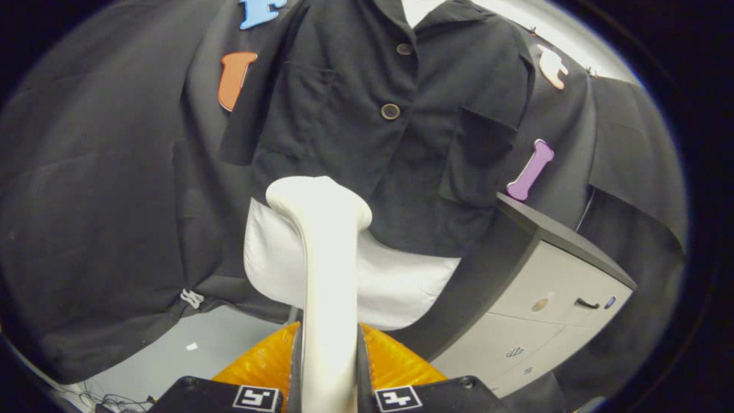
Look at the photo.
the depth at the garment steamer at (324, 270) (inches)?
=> 5.3 inches
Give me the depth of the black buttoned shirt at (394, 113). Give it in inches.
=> 11.5 inches
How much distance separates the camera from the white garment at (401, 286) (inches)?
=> 13.7 inches
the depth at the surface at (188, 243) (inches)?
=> 36.3 inches
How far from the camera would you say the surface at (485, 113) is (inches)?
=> 11.9 inches
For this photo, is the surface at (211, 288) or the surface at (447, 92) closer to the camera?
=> the surface at (447, 92)
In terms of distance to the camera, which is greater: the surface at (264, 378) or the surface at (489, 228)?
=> the surface at (489, 228)
